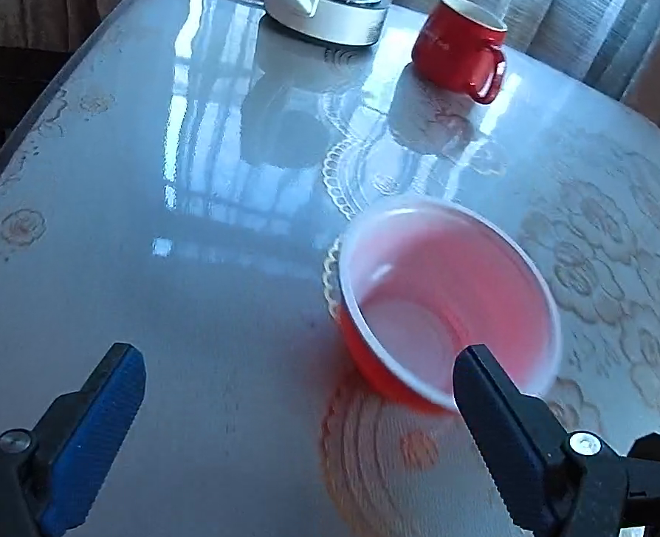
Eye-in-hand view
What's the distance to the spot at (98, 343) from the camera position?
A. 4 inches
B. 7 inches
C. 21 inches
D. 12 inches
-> B
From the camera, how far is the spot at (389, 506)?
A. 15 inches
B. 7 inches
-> B
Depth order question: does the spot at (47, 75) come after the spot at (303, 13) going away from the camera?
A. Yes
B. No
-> A
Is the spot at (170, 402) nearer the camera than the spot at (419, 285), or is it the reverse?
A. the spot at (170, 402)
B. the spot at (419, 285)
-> A
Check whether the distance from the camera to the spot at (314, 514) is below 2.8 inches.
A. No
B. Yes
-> A
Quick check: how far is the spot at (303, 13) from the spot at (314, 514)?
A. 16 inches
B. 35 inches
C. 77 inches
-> A
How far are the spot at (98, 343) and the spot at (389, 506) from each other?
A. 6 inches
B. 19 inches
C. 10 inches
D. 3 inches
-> A
